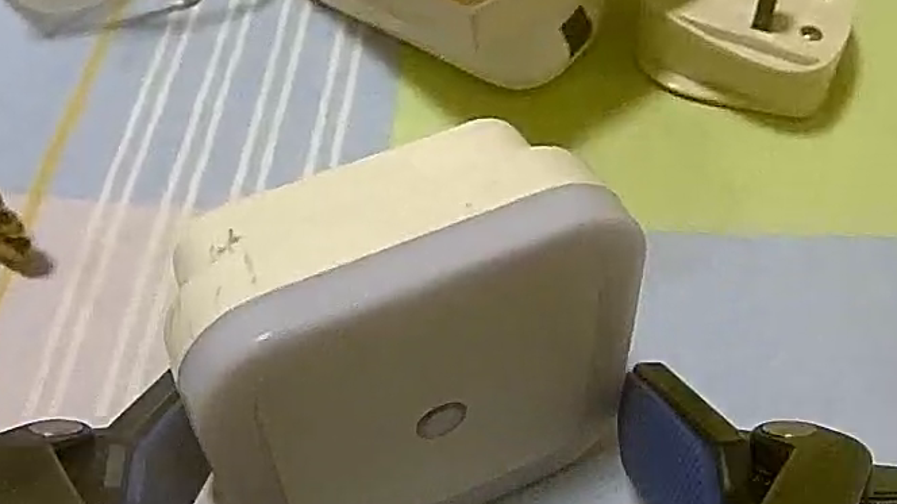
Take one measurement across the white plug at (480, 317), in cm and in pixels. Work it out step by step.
Actual size ≈ 5.5 cm
Opposite edges: (189, 416), (643, 262)
Apparent size = √((643 − 189)² + (416 − 262)²) = 479 px
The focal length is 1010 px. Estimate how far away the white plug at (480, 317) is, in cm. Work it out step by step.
Distance = focal length × actual size ÷ apparent size = 1010 × 5.5 ÷ 479 = 11.6 cm
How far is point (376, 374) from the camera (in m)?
0.11
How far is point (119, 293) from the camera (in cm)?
19.4
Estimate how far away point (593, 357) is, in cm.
12.6
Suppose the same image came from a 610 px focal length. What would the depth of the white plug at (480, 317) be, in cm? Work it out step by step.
Distance = focal length × actual size ÷ apparent size = 610 × 5.5 ÷ 479 = 7.0 cm
